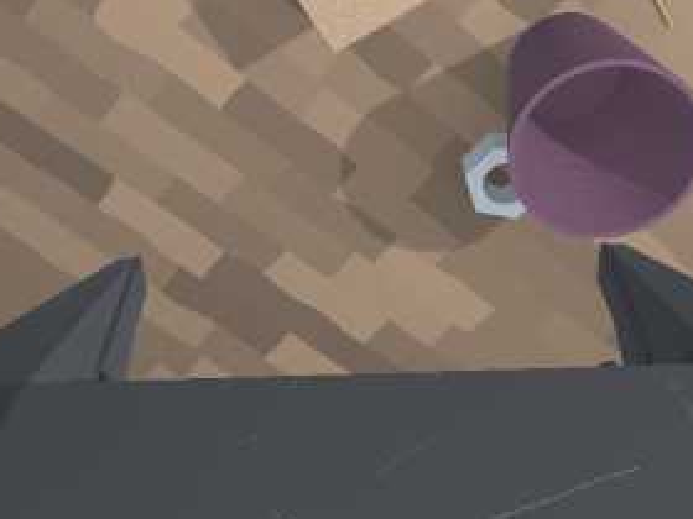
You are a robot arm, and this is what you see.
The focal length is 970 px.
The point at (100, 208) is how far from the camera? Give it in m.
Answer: 0.541 metres
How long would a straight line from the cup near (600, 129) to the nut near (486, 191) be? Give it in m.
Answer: 0.068 metres
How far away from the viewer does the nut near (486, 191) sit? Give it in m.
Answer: 0.515 metres
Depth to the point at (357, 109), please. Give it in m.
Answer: 0.505 metres
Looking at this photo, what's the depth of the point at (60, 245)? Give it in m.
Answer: 0.554 metres
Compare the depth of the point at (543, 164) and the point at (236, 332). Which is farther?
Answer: the point at (236, 332)
